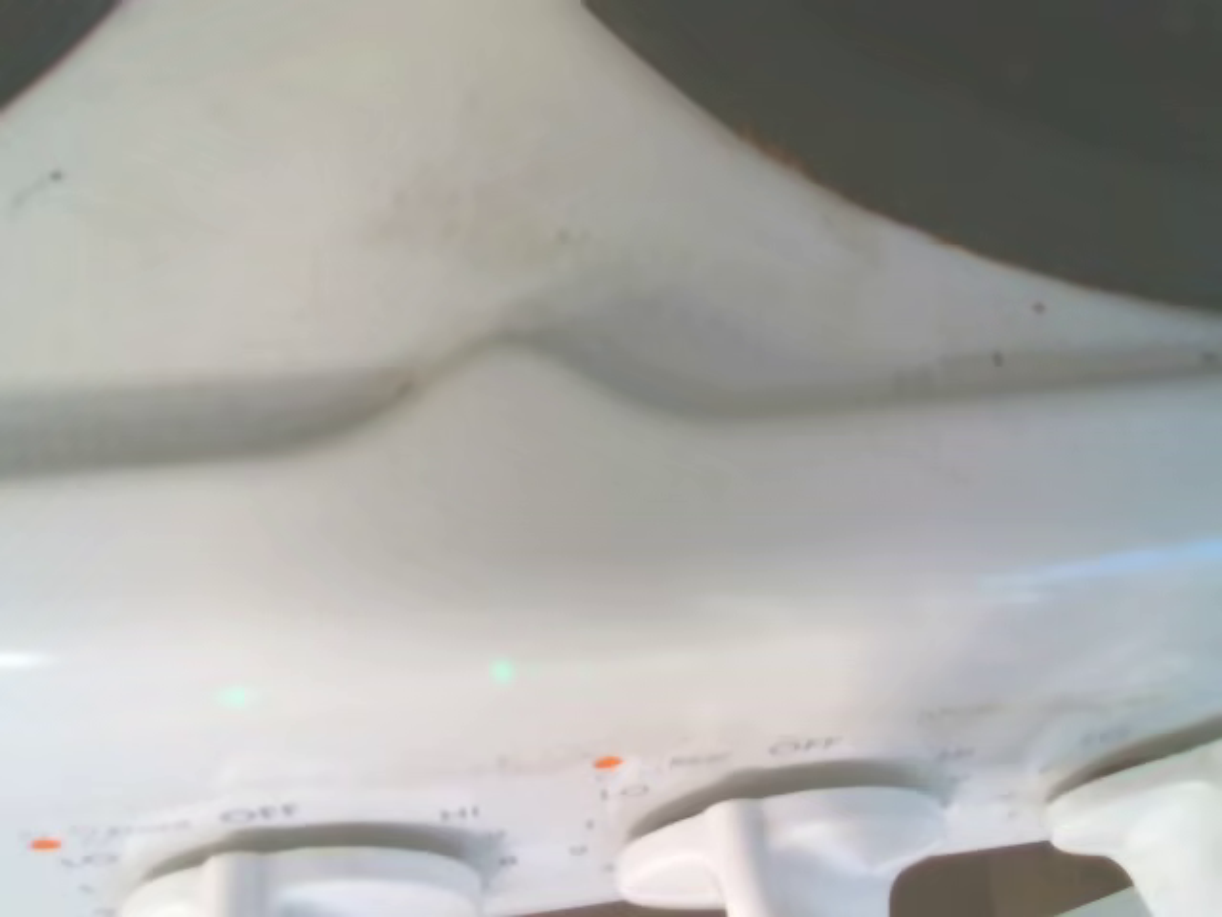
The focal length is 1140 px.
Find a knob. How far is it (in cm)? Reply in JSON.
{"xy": [821, 851], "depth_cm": 15.9}
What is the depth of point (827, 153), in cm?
13.8
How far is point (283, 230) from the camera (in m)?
0.131
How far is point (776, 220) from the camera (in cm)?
13.8
